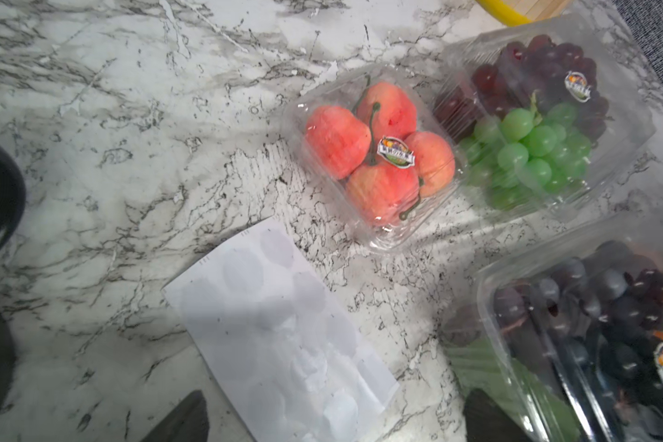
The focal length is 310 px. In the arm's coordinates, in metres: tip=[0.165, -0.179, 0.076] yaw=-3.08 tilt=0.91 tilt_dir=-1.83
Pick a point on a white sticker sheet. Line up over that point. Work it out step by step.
White sticker sheet: at (279, 345)
Spot straight below the gripper: (279, 387)
Error right in the image ≈ -0.002 m
Error up in the image ≈ 0.018 m
Image right, in the arm's axes = (cos(yaw), sin(yaw)) = (cos(-3.08), sin(-3.08)) = (-0.998, -0.062)
Image up, in the arm's axes = (-sin(yaw), cos(yaw)) = (0.062, -0.998)
Move = error right × image right + error up × image up = -0.002 × (-0.998, -0.062) + 0.018 × (0.062, -0.998) = (0.003, -0.018) m
Target = tip + move = (0.165, -0.179) + (0.003, -0.018) = (0.168, -0.197) m
Length of the move = √(0.003² + (-0.018)²) = 0.018 m
Lined up already (within 0.02 m)? 0.018 < 0.02, so yes
